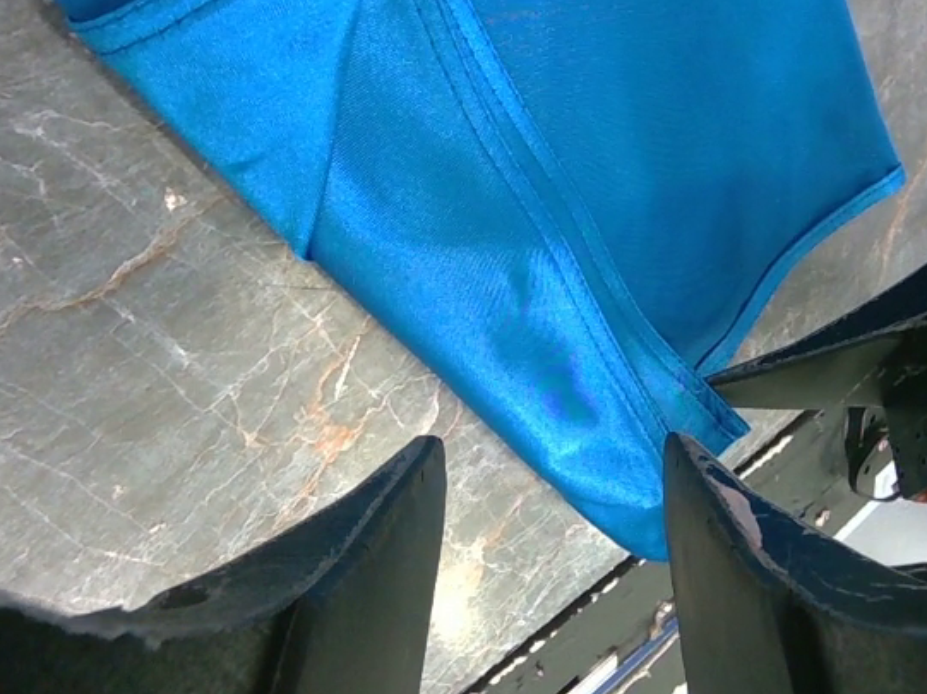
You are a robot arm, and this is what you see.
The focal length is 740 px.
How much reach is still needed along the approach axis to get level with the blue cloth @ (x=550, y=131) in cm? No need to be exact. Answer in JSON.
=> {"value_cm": 10}
